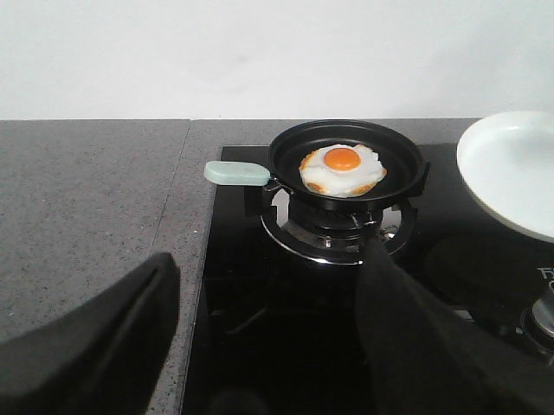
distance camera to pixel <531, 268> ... 43 cm.
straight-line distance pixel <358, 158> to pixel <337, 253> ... 11 cm.
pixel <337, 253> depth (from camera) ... 44 cm.
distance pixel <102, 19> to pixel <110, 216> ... 31 cm.
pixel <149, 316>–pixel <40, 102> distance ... 72 cm.
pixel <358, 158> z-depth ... 47 cm.
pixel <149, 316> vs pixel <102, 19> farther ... Pixel <102, 19>.
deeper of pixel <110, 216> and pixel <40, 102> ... Pixel <40, 102>.
